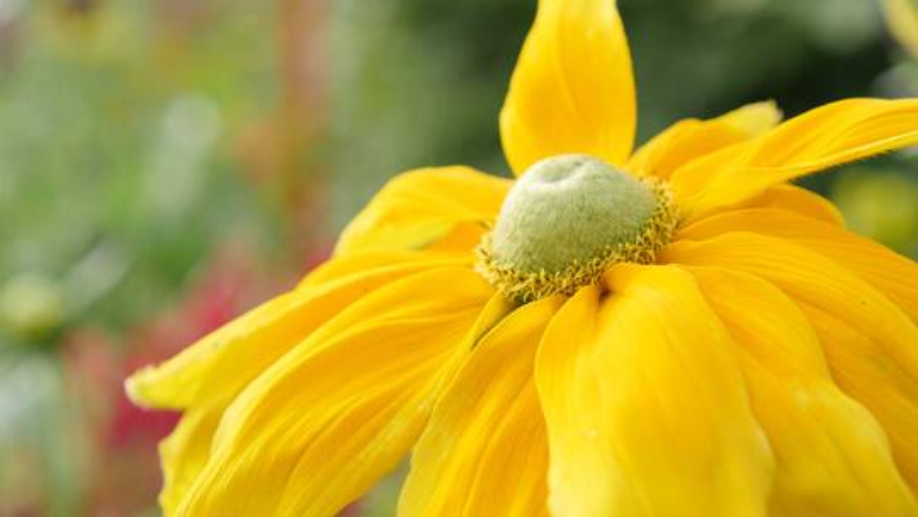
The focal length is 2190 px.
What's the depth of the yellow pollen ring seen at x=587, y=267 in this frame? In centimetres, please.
24.3 cm
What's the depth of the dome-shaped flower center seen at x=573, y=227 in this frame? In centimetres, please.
24.5 cm
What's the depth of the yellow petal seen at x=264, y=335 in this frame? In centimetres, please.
25.4 cm
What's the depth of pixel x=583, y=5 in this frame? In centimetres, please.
27.5 cm
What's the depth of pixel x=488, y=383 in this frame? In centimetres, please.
23.0 cm
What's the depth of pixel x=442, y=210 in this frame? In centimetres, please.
27.6 cm
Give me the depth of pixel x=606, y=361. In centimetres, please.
22.0 cm
